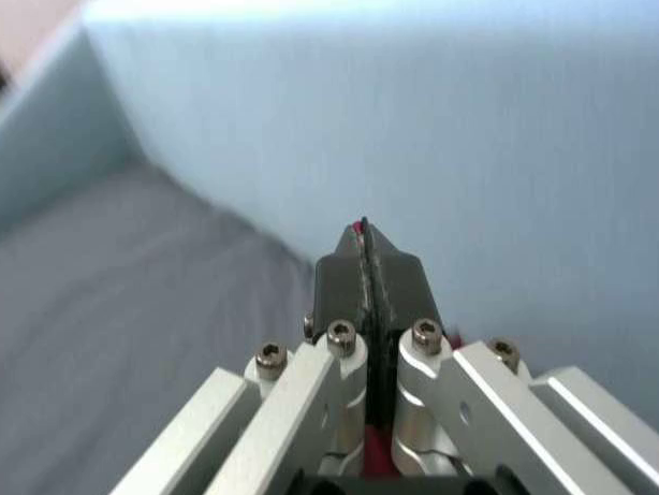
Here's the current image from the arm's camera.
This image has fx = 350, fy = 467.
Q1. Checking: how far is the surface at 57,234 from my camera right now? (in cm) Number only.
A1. 92.3

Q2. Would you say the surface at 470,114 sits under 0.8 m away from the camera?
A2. Yes.

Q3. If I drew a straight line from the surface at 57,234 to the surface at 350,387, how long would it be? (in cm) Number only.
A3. 111.5

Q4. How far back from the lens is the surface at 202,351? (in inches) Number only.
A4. 23.3

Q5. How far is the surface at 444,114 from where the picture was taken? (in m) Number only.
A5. 0.437

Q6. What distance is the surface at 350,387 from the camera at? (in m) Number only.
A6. 0.087

